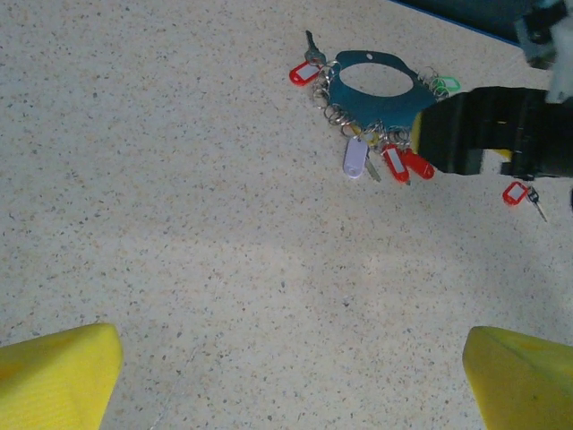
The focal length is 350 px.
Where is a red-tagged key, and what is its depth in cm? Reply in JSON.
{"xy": [390, 154], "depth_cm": 39.8}
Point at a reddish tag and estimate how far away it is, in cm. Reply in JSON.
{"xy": [305, 72], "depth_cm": 39.3}
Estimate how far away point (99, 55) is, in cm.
31.5
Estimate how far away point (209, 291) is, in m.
0.286
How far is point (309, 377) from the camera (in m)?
0.292
